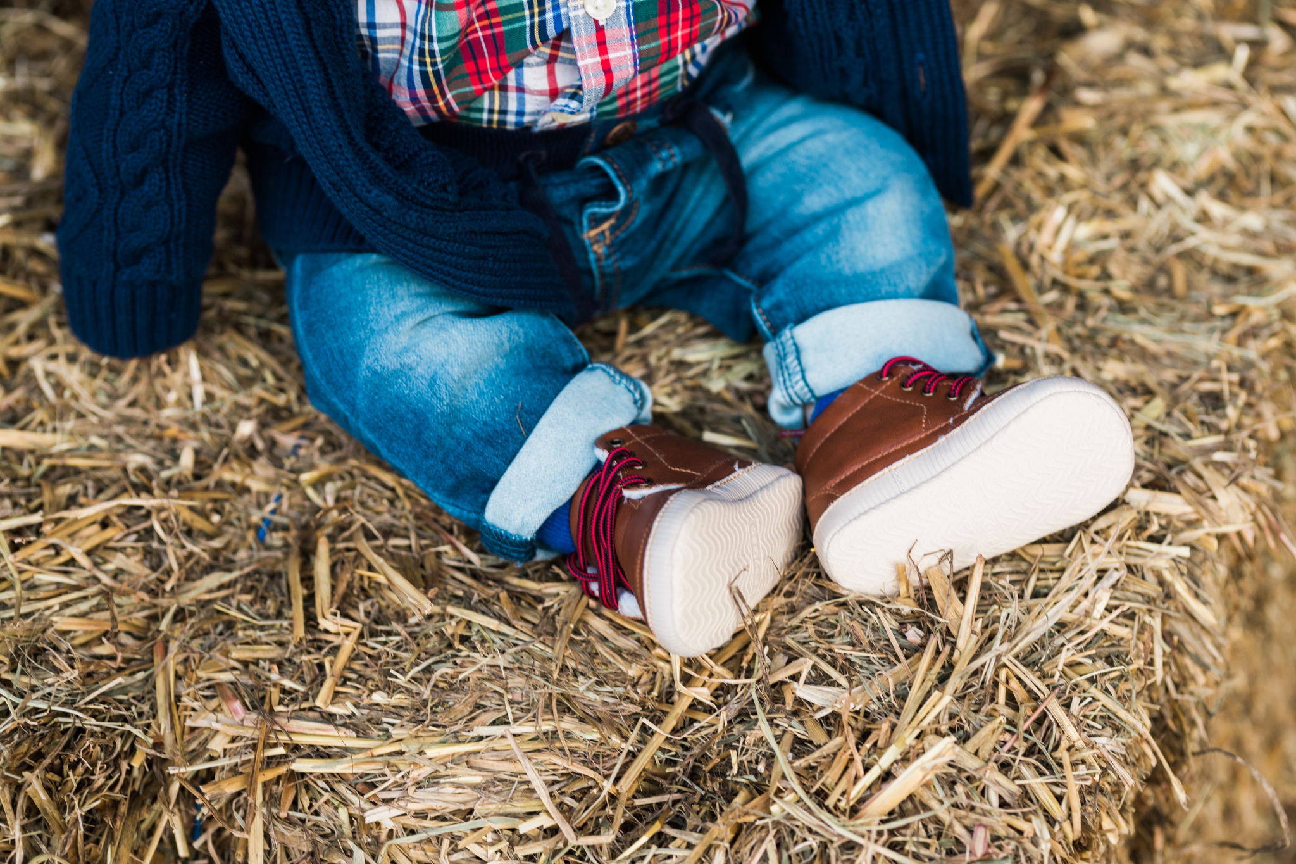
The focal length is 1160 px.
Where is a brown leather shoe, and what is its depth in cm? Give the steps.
Location: (954, 469)
Opposite edges: (806, 495), (1130, 435)
Size in pixels = √((1130 - 806)² + (495 - 435)²) = 330 px
Actual size ≈ 12.2 cm
Distance from the camera = focal length × actual size / size in pixels = 1160 × 12.2 / 330 = 42.9 cm
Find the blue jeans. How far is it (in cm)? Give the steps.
Location: (641, 247)
Opposite edges: (331, 413), (937, 196)
Size in pixels = √((937 - 331)² + (413 - 196)²) = 644 px
Actual size ≈ 27.4 cm
Distance from the camera = focal length × actual size / size in pixels = 1160 × 27.4 / 644 = 49.4 cm
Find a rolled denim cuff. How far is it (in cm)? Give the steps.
Location: (866, 349)
Opposite edges: (770, 372), (975, 323)
Size in pixels = √((975 - 770)² + (372 - 323)²) = 211 px
Actual size ≈ 8.9 cm
Distance from the camera = focal length × actual size / size in pixels = 1160 × 8.9 / 211 = 48.9 cm
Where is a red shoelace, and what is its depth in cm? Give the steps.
Location: (603, 527)
Opposite edges: (591, 596), (617, 447)
Size in pixels = √((617 - 591)² + (596 - 447)²) = 151 px
Actual size ≈ 5.8 cm
Distance from the camera = focal length × actual size / size in pixels = 1160 × 5.8 / 151 = 44.6 cm
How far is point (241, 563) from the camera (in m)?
0.496
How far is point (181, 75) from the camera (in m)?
0.432
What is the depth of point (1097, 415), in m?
0.411
